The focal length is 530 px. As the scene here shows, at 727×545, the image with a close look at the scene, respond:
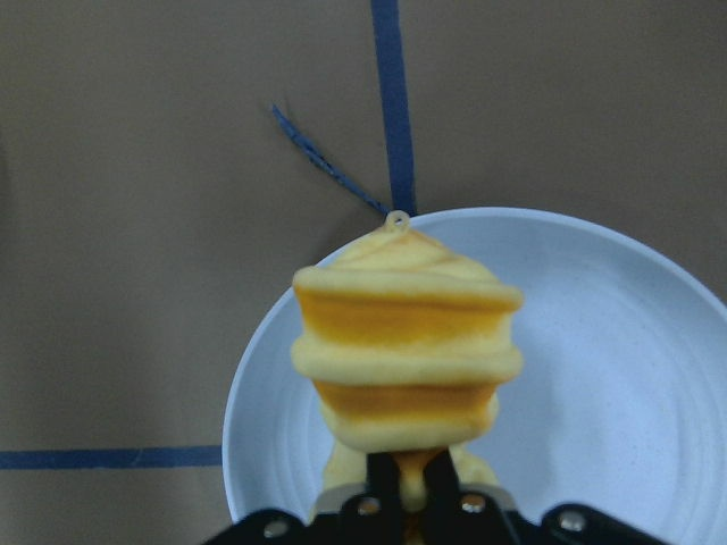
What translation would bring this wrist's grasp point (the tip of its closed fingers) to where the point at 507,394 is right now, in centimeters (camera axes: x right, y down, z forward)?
(4.4, -0.9, 4.8)

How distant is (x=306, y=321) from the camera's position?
139 mm

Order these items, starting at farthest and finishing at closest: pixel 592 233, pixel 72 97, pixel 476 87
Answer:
pixel 72 97
pixel 476 87
pixel 592 233

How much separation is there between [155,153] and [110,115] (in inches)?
1.00

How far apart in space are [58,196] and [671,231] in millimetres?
252

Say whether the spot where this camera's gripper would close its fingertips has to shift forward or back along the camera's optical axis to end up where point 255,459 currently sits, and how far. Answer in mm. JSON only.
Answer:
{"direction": "forward", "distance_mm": 51}

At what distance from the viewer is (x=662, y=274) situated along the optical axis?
0.173 metres

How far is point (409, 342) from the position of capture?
0.134 m

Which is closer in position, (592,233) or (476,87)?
(592,233)

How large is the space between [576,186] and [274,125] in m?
0.118

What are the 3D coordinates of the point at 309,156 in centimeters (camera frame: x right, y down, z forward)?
(-2.2, -4.6, 20.8)

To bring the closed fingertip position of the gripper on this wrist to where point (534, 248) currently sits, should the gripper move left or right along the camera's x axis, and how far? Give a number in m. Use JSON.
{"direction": "right", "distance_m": 0.048}

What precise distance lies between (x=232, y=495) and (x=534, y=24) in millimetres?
210

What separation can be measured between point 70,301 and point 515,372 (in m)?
0.201

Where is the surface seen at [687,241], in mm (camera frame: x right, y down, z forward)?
(116, -11, 190)

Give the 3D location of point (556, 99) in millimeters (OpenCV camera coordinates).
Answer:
(69, -62, 190)

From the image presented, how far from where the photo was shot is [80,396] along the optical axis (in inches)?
9.82

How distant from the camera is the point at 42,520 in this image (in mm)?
266

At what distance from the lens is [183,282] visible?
229mm

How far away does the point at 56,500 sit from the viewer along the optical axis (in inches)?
10.31

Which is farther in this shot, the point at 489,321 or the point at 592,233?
the point at 592,233

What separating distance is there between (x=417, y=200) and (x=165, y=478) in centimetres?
17.4

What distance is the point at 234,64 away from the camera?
21.0 cm

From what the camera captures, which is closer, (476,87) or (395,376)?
(395,376)

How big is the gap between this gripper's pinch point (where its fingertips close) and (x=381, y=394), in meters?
0.039

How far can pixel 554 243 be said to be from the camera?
18.1cm

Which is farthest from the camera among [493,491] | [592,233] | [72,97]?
[72,97]
